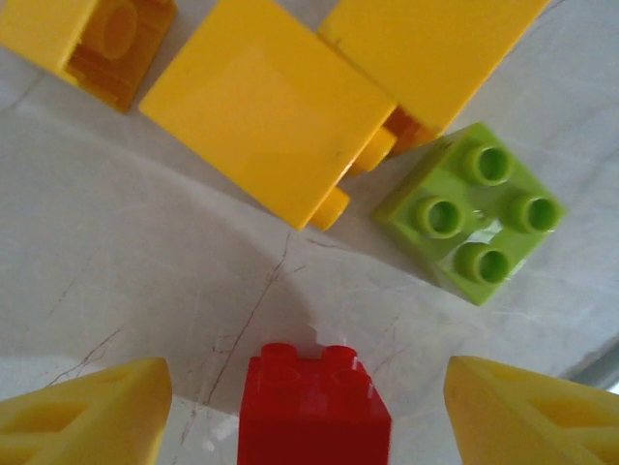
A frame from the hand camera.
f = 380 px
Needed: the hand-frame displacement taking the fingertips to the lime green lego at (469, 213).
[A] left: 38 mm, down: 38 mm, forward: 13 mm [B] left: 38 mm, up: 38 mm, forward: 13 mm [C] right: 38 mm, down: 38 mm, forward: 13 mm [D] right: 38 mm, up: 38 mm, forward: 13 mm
D
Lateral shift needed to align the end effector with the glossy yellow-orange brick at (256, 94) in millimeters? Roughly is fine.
left: 10 mm
